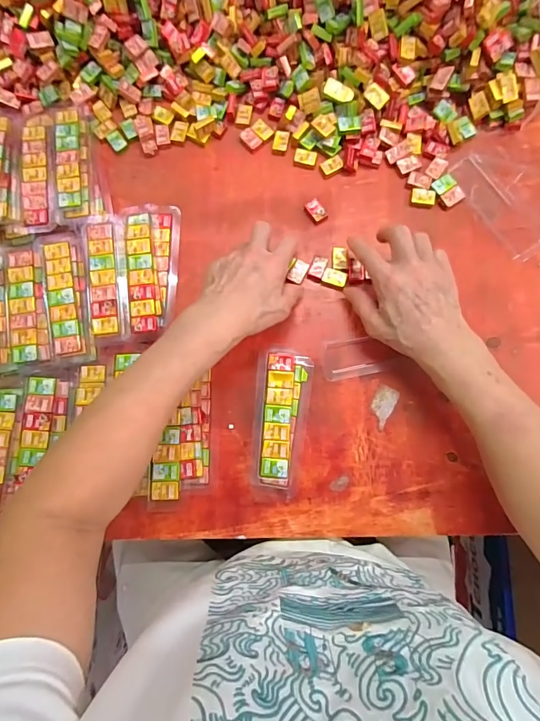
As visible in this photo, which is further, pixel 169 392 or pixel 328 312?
pixel 328 312

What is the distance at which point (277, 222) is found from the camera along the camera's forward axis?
453mm

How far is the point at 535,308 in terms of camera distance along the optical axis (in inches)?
16.91

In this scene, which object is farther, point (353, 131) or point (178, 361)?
point (353, 131)

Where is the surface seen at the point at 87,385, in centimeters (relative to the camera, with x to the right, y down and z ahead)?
(-18.5, 2.5, 40.2)

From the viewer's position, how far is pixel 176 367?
31.7 cm

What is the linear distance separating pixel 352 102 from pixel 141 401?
405 mm

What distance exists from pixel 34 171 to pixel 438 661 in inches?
22.16

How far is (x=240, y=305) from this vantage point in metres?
0.347

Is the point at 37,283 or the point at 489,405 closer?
the point at 489,405

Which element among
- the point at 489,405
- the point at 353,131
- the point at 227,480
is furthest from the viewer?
the point at 353,131

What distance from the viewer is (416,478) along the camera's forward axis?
0.409 m

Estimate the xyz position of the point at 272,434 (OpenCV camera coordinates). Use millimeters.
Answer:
(2, 72, 392)

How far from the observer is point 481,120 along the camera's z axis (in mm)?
460

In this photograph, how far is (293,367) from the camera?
40.4 centimetres

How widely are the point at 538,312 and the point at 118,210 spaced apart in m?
0.477

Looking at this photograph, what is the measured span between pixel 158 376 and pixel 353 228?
0.282 metres

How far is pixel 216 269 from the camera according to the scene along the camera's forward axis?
0.375m

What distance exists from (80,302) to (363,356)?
0.307 meters

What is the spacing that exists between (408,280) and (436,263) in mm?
42

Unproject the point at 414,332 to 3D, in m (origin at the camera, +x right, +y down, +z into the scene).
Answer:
(0.131, -0.026, 0.364)

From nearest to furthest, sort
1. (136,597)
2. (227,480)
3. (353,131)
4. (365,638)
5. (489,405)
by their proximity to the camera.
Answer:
(365,638) < (489,405) < (227,480) < (353,131) < (136,597)

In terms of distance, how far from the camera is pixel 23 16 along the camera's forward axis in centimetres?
44.4
